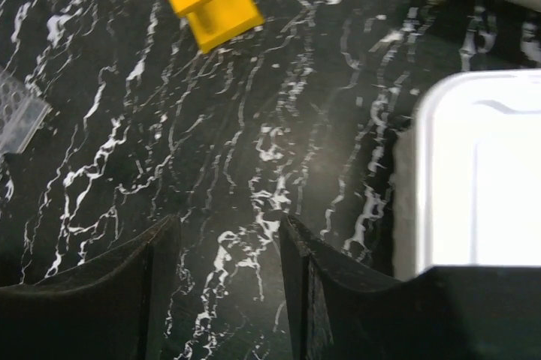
whats the distance to the lid @ (489, 134) from the gripper fingers
(in millimetres) A rough figure will do. Answer in JSON. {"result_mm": 184}
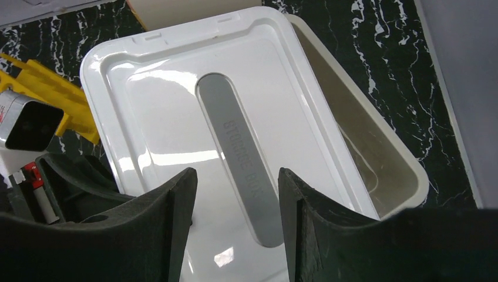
whats the distance to the lid from the gripper fingers
(in millimetres) A rough figure will do. Answer in JSON. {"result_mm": 109}
